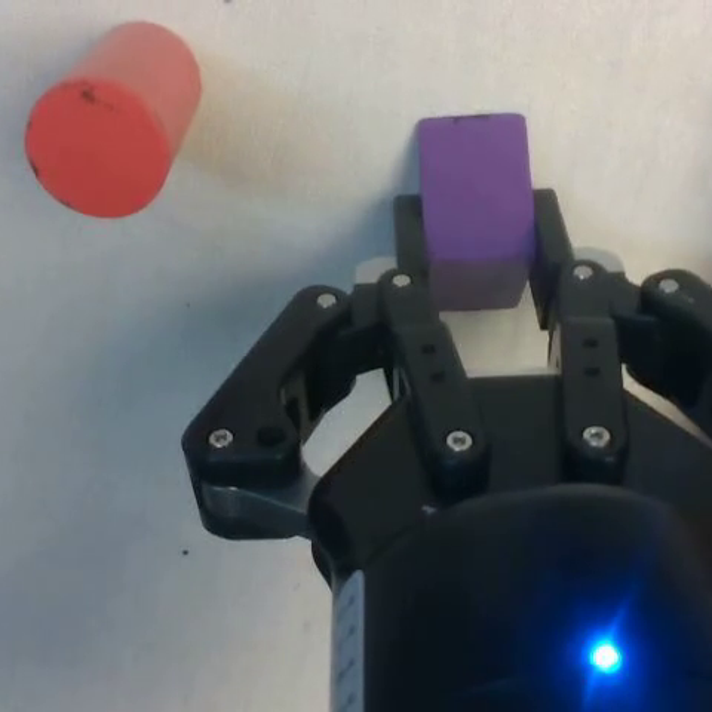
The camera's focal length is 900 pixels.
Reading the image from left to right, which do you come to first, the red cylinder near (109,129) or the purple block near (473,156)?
the red cylinder
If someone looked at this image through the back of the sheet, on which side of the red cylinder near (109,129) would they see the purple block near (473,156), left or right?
left
